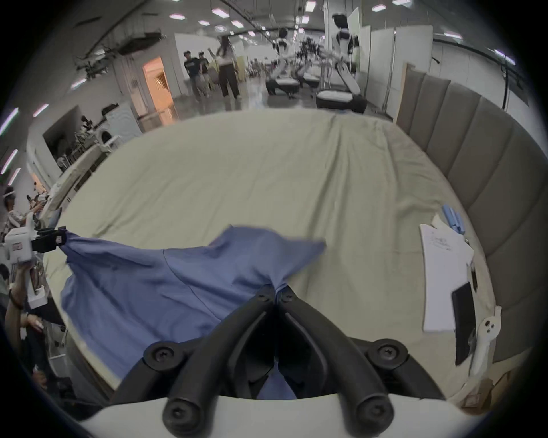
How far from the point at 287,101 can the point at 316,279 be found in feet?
10.429

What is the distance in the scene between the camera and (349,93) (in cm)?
161.1

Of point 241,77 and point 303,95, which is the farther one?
point 241,77

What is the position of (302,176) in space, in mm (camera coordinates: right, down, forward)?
(64, -97, 354)

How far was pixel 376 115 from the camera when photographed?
2.060 metres

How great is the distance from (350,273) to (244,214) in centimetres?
20.7

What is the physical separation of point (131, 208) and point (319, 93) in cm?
243.7

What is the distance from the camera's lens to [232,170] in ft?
1.270

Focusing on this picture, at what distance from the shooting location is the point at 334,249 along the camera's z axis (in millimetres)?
243

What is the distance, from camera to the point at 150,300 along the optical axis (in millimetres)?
177

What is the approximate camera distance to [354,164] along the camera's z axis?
0.373 meters

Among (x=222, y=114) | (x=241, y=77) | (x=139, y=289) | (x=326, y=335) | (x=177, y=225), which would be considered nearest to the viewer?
(x=326, y=335)

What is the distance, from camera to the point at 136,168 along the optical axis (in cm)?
48.4

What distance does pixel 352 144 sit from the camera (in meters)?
0.445

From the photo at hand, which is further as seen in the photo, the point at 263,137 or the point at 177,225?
the point at 263,137

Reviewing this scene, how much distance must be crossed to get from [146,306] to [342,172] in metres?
0.465

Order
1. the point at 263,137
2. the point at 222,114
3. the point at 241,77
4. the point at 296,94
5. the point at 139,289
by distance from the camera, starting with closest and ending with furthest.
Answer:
the point at 139,289 → the point at 263,137 → the point at 222,114 → the point at 296,94 → the point at 241,77

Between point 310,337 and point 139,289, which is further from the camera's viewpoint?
point 139,289

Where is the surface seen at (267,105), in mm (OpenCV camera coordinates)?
(-122, -2019, 2417)

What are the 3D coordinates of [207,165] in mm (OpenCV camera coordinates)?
(-186, -149, 412)

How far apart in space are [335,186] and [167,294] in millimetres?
363

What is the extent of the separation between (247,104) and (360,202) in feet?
10.649

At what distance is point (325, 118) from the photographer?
0.605 metres
